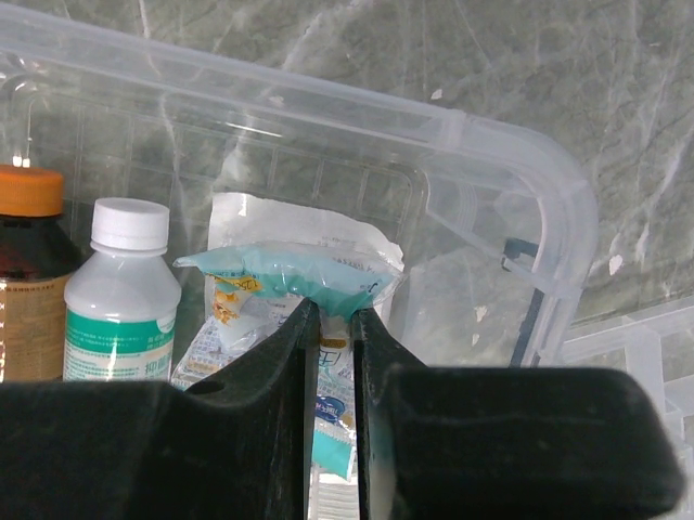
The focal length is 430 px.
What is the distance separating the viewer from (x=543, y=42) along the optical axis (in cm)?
19.9

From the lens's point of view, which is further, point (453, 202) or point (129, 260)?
point (453, 202)

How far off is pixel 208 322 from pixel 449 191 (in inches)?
5.06

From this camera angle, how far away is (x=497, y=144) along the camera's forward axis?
0.089m

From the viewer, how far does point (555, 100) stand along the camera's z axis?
0.206 metres

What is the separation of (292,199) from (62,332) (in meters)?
0.116

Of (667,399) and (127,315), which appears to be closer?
(127,315)

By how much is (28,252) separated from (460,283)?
196 mm

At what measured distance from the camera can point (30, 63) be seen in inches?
7.30

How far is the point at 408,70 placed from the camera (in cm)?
19.8

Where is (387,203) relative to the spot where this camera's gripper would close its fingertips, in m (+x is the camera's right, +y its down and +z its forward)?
(0.019, -0.044, 0.063)

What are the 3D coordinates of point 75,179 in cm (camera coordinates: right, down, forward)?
(-13.2, -3.7, 19.9)

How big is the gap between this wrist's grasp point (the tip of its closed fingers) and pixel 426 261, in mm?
84

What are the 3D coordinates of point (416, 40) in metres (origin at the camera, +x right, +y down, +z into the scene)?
(0.028, -0.100, 0.195)

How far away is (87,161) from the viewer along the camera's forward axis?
0.647 feet

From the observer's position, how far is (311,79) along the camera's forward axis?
18.8 centimetres

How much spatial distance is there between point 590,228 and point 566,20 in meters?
0.153

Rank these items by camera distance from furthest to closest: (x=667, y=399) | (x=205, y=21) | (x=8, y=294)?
1. (x=667, y=399)
2. (x=205, y=21)
3. (x=8, y=294)

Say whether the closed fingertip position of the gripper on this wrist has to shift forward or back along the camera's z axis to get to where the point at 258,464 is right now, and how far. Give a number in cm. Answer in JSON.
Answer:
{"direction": "back", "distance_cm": 9.3}

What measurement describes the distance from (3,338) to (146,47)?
136mm

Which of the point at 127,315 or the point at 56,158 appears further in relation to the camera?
the point at 56,158

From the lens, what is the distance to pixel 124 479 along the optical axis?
3.0 centimetres

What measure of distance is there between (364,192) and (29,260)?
145mm

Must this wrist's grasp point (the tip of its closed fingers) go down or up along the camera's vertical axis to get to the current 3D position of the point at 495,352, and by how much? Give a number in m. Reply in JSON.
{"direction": "down", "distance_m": 0.037}

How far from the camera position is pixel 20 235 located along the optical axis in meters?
0.168

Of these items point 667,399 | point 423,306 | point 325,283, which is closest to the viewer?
point 325,283

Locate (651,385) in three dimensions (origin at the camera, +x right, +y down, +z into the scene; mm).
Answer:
(176, 76, 250)
